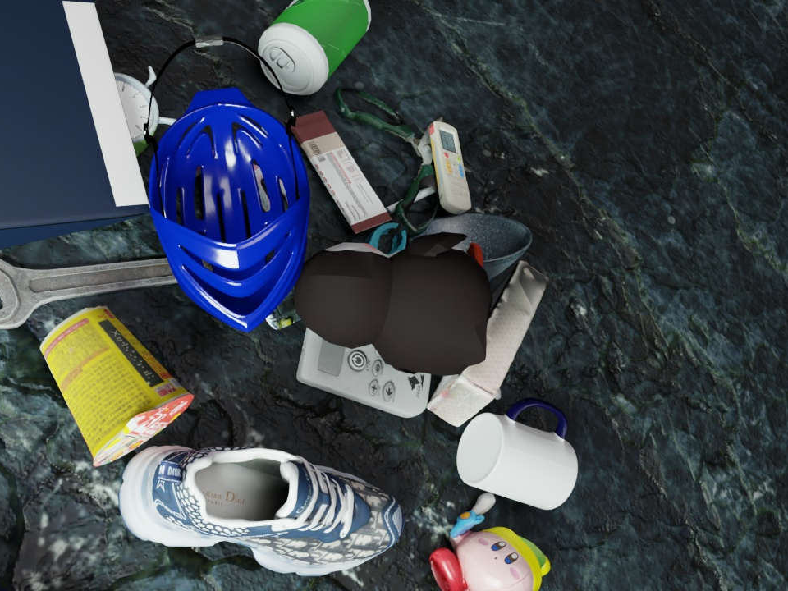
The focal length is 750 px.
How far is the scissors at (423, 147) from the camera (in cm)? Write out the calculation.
Edge pixels: (341, 87), (416, 235)
Actual size parallel to the image plane ~ 19.9 cm
Size in pixels = sqrt((416 - 341)**2 + (235 - 87)**2) = 166 px
Distance = focal length * actual size / size in pixels = 750 * 19.9 / 166 = 89.9 cm
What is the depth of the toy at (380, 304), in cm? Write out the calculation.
Edge pixels: (294, 299), (492, 299)
Actual size parallel to the image plane ~ 19.4 cm
Size in pixels = 492 - 294 = 198 px
Distance = focal length * actual size / size in pixels = 750 * 19.4 / 198 = 73.5 cm
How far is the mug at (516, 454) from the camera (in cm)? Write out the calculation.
Edge pixels: (456, 455), (576, 455)
Actual size parallel to the image plane ~ 12.8 cm
Size in pixels = 576 - 456 = 120 px
Distance = focal length * actual size / size in pixels = 750 * 12.8 / 120 = 80.0 cm
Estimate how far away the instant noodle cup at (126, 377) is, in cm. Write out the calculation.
Edge pixels: (68, 317), (150, 438)
Actual size parallel to the image plane ~ 12.7 cm
Size in pixels = sqrt((150 - 68)**2 + (438 - 317)**2) = 146 px
Distance = focal length * actual size / size in pixels = 750 * 12.7 / 146 = 65.2 cm
